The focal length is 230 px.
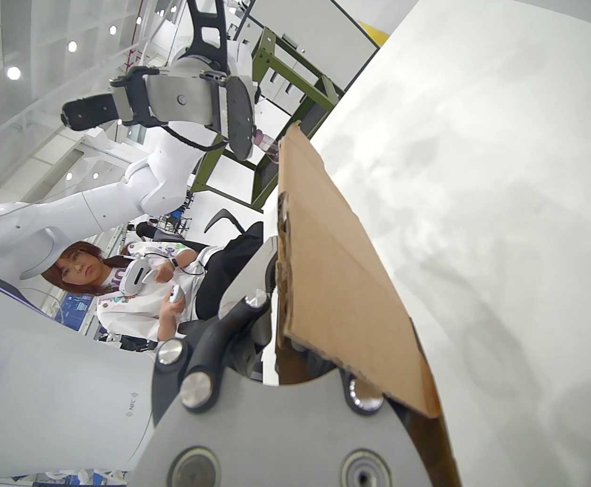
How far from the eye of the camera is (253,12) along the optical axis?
0.984 meters

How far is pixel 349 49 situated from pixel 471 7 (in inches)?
39.53

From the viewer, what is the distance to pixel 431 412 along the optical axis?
0.067 m

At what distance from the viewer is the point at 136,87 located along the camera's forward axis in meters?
0.170

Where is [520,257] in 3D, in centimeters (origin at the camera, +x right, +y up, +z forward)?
(18.1, -1.1, 17.0)

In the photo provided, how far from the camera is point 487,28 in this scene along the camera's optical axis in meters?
0.231

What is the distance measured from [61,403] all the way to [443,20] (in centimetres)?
81.9

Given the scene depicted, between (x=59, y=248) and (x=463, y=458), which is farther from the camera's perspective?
(x=59, y=248)

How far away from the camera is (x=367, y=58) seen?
105.8cm

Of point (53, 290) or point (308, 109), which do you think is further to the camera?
point (53, 290)

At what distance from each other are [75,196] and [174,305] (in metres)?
0.562

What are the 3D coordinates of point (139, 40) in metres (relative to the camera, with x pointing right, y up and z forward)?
(-3.753, 4.876, 4.716)

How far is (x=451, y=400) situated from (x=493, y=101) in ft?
0.968

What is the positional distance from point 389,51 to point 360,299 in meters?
0.507

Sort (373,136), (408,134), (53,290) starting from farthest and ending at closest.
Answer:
(53,290), (373,136), (408,134)

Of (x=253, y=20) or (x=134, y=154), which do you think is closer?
(x=253, y=20)

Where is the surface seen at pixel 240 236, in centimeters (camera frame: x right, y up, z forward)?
(-20.8, 3.0, 84.6)

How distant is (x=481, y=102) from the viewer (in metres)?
0.224

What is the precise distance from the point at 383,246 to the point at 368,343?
0.782ft

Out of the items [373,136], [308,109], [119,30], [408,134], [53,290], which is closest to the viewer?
[408,134]

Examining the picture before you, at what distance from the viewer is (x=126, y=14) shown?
407.8 cm

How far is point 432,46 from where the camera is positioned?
0.991ft

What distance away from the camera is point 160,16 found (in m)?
4.320
